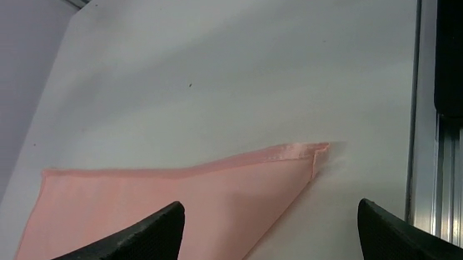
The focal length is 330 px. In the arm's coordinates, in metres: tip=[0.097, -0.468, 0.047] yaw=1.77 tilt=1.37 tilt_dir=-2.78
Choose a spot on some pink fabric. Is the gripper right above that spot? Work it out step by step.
Pink fabric: pixel (234, 197)
Spot straight below the gripper: (311, 225)
Gap right in the image ≈ -0.056 m
Gap up in the image ≈ 0.029 m
Image right, in the arm's axes = (cos(yaw), sin(yaw)) = (cos(1.77), sin(1.77)) = (-0.198, 0.980)
Image up, in the arm's axes = (-sin(yaw), cos(yaw)) = (-0.980, -0.198)
Move = gap right × image right + gap up × image up = -0.056 × (-0.198, 0.980) + 0.029 × (-0.980, -0.198) = (-0.017, -0.061) m
New position = tip + move = (0.097, -0.468) + (-0.017, -0.061) = (0.080, -0.529) m
Length of the move = √((-0.017)² + (-0.061)²) = 0.063 m
Lined up (within 0.02 m)? 0.063 ≥ 0.02, so no
